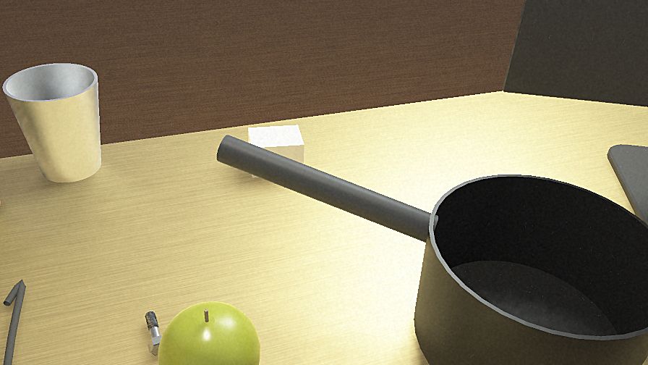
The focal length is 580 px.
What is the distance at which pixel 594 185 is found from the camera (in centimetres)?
63.9

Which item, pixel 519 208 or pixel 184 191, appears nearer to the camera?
pixel 519 208

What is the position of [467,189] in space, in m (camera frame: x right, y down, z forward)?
(0.115, 0.006, 0.465)

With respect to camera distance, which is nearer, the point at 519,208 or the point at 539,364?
the point at 539,364

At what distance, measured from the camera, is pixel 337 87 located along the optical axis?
2731 mm

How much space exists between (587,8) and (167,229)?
0.44 meters

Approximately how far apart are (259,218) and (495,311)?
27.1cm

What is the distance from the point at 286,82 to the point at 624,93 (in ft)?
7.42

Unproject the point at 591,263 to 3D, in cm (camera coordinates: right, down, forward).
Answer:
(22.2, 6.7, 48.0)

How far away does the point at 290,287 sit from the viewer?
0.49 metres

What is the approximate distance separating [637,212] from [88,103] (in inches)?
21.97

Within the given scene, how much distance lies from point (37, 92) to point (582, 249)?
0.54m

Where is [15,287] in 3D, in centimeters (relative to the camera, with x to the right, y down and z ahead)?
(-24.9, 8.5, 46.7)

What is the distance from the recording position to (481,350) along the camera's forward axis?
1.236 ft

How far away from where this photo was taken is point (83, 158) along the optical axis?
23.04 inches

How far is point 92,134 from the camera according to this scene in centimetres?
58.1

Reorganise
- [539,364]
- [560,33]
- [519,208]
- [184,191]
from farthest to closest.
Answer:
[184,191]
[560,33]
[519,208]
[539,364]

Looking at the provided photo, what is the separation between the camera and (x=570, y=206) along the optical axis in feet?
1.55

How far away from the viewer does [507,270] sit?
1.687 feet

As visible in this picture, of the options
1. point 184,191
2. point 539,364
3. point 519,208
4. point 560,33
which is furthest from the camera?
point 184,191

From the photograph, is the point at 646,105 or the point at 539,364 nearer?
the point at 539,364

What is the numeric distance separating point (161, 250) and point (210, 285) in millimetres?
65

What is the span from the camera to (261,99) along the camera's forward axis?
8.523 ft
